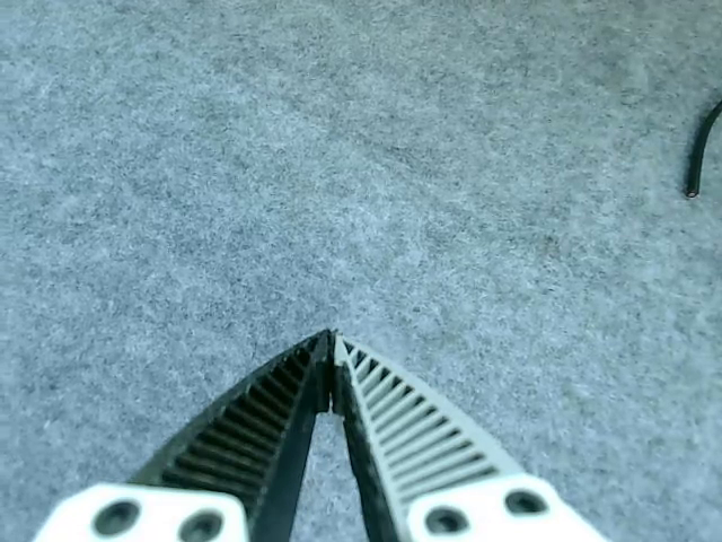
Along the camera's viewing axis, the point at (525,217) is 19.4 cm out.
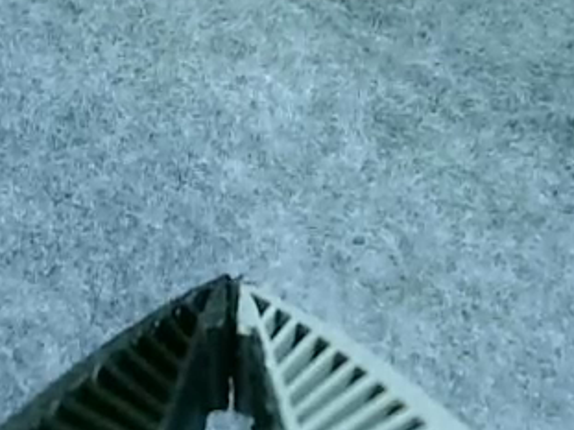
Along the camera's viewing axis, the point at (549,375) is 17.3 cm out.
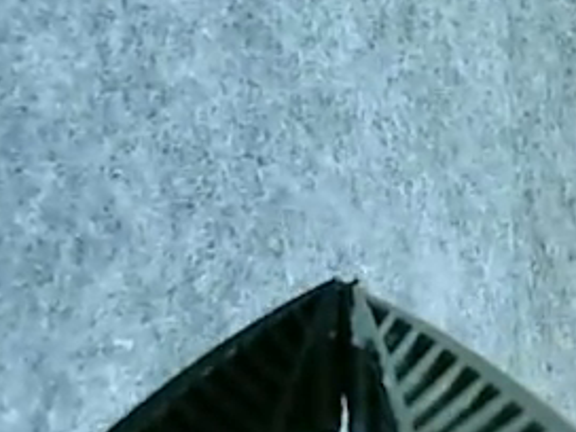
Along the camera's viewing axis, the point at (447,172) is 19.3 cm out.
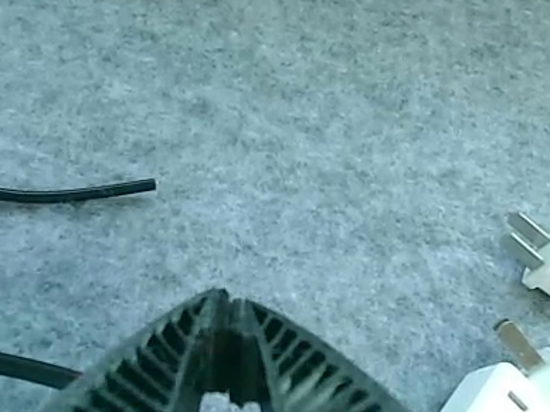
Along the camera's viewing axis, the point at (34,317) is 17.9 cm out.
